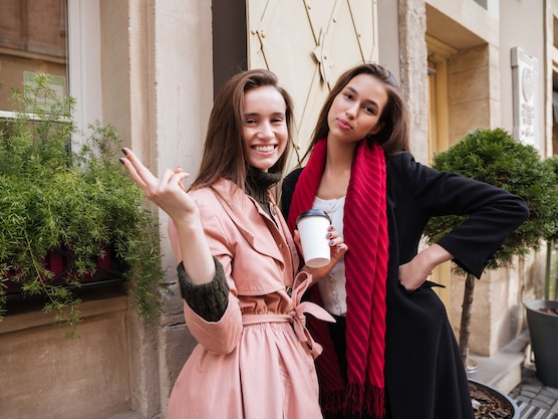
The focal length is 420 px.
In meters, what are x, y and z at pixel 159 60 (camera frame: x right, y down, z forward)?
(-0.55, -0.68, 1.89)

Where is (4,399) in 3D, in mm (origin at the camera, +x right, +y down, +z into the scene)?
(-1058, 731, 1575)

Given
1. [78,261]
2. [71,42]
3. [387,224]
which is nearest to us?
[78,261]

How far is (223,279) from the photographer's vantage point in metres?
1.05

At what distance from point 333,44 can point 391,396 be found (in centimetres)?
203

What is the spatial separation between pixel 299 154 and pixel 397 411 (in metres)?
1.43

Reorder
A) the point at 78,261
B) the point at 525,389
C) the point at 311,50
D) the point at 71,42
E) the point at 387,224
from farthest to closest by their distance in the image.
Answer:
the point at 525,389 → the point at 311,50 → the point at 71,42 → the point at 387,224 → the point at 78,261

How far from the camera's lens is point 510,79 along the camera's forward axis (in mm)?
5166

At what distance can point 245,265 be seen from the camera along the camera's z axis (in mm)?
1214

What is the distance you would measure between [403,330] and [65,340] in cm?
139

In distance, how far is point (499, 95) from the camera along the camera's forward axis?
15.9 feet

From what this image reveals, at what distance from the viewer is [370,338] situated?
1.59m

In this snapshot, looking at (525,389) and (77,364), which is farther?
(525,389)

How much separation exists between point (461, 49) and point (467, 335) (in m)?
3.31

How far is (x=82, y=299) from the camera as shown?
1.77 meters

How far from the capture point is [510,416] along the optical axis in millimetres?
2549

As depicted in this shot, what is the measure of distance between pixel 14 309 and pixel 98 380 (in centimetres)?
52

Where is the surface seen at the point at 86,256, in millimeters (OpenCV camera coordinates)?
(-672, 165, 1437)

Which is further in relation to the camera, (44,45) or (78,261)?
(44,45)

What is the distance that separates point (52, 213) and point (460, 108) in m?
4.69

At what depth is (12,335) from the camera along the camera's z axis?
1.59 meters

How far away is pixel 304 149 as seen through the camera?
2.46 meters

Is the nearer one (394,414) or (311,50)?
(394,414)
